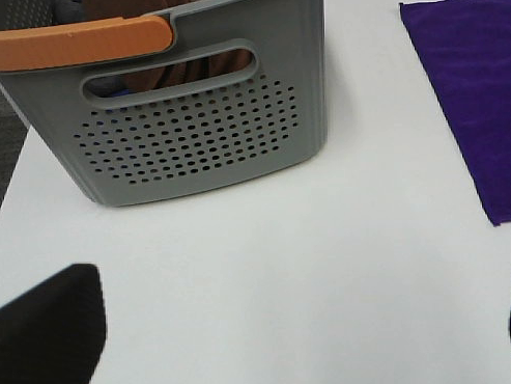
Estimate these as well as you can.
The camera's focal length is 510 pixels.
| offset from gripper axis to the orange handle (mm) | 119 left and 33 up |
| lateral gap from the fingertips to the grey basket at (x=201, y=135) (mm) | 81 left |
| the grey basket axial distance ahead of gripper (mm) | 289 |
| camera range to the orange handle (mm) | 311 |
